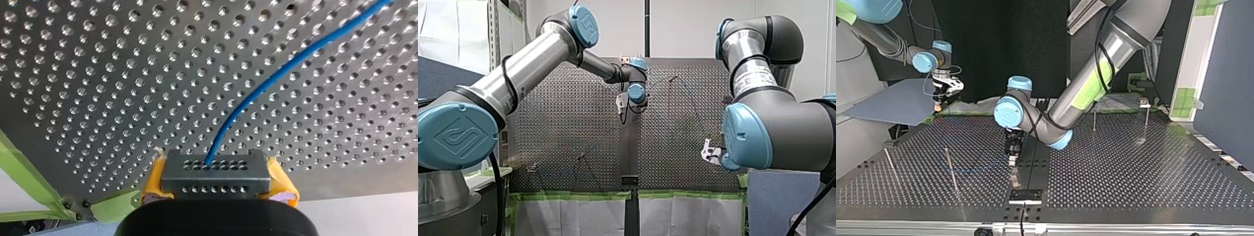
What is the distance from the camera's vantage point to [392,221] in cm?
41.9

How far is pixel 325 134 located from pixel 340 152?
0.035 meters

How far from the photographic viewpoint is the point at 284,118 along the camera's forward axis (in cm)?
30.3

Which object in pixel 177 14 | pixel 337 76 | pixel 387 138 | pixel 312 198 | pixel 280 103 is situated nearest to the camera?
pixel 177 14

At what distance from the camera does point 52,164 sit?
0.366m

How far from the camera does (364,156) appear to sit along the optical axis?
1.091 ft

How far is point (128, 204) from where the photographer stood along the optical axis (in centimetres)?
39.3

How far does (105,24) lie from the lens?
24.3 centimetres

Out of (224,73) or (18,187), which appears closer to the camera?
(224,73)

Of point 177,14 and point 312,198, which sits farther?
point 312,198

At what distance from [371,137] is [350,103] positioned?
0.055 meters

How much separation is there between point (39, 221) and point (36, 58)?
316 millimetres

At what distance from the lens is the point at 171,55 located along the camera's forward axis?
0.855 ft

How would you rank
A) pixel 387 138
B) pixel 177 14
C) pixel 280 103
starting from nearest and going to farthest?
pixel 177 14 < pixel 280 103 < pixel 387 138

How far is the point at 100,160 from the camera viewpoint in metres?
0.357

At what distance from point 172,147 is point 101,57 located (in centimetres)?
12.3

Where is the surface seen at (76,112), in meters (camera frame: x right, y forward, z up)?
(-0.138, 0.308, 0.014)

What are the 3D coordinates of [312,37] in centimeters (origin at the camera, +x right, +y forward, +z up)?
(8.3, 24.3, 7.2)

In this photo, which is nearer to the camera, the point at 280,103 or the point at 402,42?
the point at 402,42

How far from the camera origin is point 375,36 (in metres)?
0.240

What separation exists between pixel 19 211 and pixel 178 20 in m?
0.400

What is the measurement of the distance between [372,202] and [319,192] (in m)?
0.076

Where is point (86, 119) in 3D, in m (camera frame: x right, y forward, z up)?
(-0.130, 0.313, 0.007)
